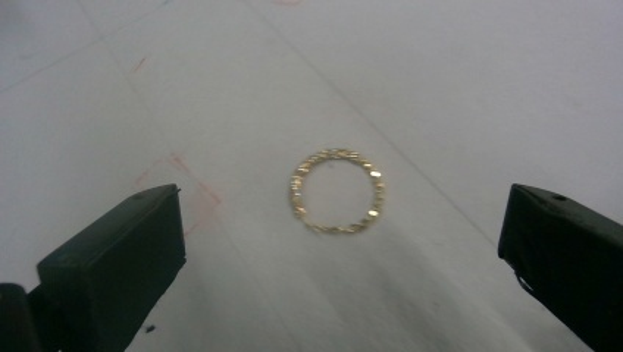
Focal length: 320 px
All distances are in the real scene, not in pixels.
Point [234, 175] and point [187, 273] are five centimetres apart.
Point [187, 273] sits fourteen centimetres from the camera.
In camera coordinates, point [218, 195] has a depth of sixteen centimetres.
